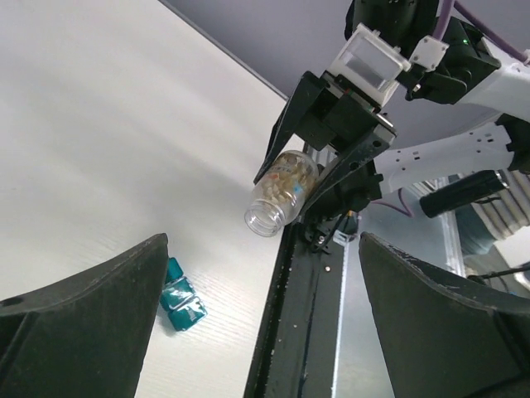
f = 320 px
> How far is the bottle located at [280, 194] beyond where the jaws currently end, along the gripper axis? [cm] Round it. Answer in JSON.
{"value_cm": 12}
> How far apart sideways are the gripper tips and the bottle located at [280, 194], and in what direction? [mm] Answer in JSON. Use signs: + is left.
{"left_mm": -14}
